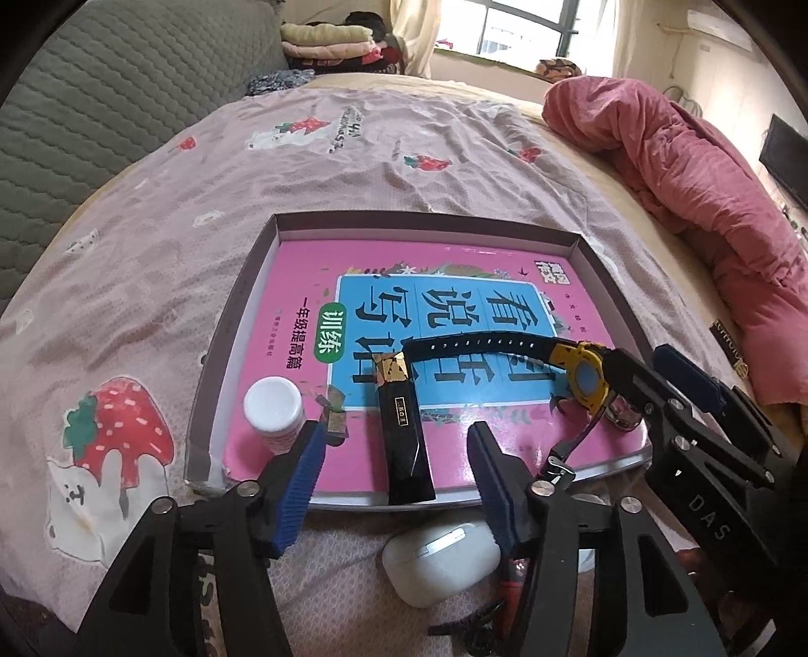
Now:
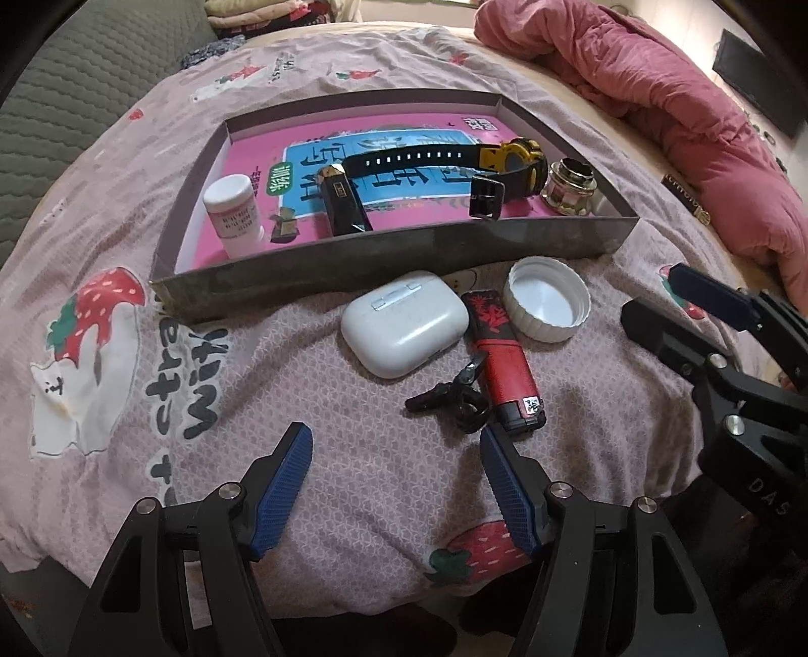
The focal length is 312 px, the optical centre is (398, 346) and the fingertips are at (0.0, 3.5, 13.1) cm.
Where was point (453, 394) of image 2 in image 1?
[469, 632]
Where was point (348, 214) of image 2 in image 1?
[406, 447]
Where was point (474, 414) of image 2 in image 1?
[481, 651]
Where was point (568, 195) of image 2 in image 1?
[625, 412]
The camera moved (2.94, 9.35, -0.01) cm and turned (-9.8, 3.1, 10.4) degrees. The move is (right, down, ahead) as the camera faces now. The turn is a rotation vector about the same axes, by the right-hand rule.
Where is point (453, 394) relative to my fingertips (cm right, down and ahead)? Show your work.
Same point in image 1: (469, 632)
Lens distortion: too large to triangulate
Depth ≈ 12.6 cm
Right of the camera = (x − centre x) × depth ÷ focal length = (453 − 398) × 12.6 ÷ 312 = 2.2 cm
Down from the camera = (y − centre y) × depth ÷ focal length = (394 − 346) × 12.6 ÷ 312 = 1.9 cm
Offset = (right, down, depth) − fingertips = (2.2, 1.9, 12.6) − (0.0, 3.5, 13.1) = (2.2, -1.6, -0.5) cm
Would closing now pinch that exact spot? maybe
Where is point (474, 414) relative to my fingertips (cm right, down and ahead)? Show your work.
Same point in image 1: (481, 651)
Lens distortion: too large to triangulate
Depth ≈ 12.2 cm
Right of the camera ≈ 3.1 cm
Down from the camera ≈ 2.8 cm
Offset = (right, down, depth) − fingertips = (3.1, 2.8, 12.2) − (0.0, 3.5, 13.1) = (3.1, -0.7, -0.9) cm
Would closing now pinch that exact spot? maybe
